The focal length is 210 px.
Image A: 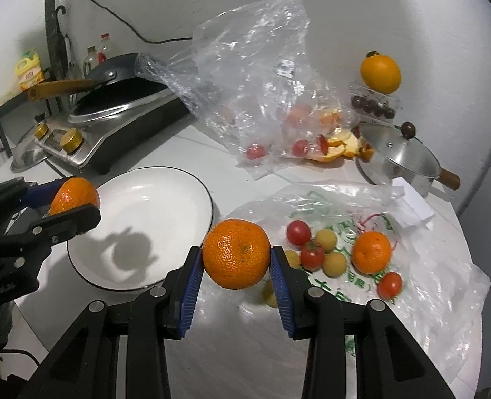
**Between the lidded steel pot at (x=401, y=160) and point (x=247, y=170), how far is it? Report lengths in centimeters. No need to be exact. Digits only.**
24

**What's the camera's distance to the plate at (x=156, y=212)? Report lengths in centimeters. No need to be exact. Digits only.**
24

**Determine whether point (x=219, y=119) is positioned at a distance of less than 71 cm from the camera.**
Yep.

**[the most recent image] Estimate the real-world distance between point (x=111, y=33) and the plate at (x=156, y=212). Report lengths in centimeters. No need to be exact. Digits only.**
79

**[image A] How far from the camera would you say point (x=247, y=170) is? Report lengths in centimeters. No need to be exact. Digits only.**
32

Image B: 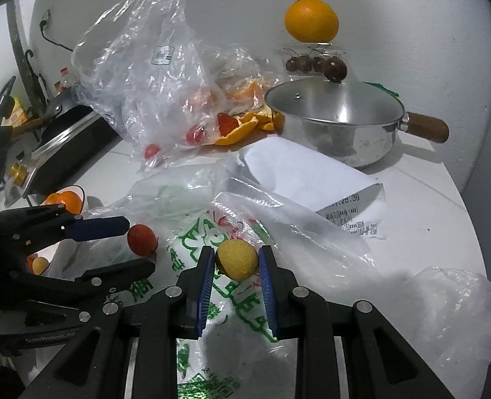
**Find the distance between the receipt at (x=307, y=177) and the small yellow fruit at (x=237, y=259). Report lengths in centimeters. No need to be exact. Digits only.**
6

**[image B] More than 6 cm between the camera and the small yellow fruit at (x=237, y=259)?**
Yep.

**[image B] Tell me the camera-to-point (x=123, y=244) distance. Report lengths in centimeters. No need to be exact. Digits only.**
18

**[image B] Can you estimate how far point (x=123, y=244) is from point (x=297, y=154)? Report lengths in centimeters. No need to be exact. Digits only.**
18

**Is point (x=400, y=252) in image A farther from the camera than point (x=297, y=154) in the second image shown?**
Yep.

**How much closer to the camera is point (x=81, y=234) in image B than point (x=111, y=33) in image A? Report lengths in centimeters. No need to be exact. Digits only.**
36

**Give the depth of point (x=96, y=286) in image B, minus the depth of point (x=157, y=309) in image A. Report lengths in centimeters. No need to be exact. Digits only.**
3

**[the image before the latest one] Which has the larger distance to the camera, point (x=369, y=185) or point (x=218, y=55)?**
point (x=218, y=55)

